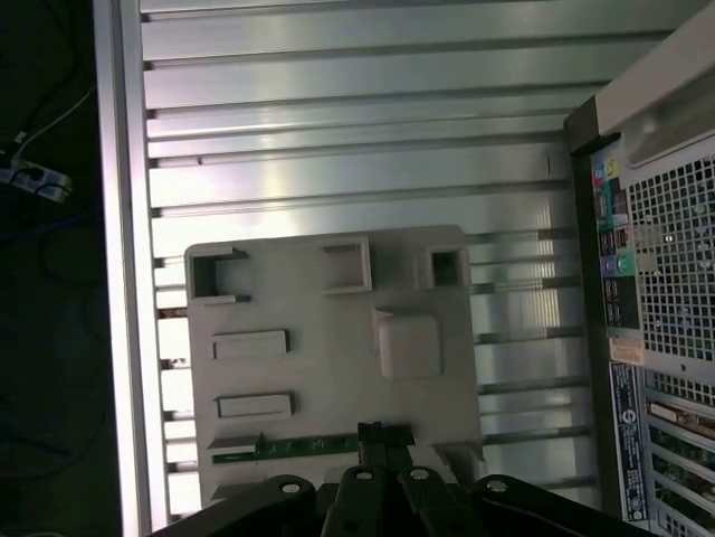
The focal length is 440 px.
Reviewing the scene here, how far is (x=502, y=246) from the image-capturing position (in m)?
0.353

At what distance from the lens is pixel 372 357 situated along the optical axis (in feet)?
1.114

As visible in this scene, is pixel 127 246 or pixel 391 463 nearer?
pixel 391 463

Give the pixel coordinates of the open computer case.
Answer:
[659, 281]

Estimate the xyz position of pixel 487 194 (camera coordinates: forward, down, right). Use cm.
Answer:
(35.4, -6.5, 10.6)

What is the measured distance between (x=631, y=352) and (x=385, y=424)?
0.182m

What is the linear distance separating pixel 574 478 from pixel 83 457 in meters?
1.222

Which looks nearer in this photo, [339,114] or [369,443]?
[369,443]

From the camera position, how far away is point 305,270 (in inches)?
13.41

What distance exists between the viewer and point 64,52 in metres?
1.178

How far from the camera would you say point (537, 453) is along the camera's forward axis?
0.348 metres

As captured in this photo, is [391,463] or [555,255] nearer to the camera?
[391,463]

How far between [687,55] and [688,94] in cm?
2.1

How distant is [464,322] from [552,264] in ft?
0.284

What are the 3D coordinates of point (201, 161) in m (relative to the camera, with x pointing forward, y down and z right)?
(0.353, -0.091, -0.123)

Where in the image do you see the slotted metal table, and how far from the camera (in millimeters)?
(336, 112), 354 millimeters

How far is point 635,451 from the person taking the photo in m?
0.331

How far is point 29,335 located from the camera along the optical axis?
1140mm

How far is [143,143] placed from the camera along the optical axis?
13.74 inches
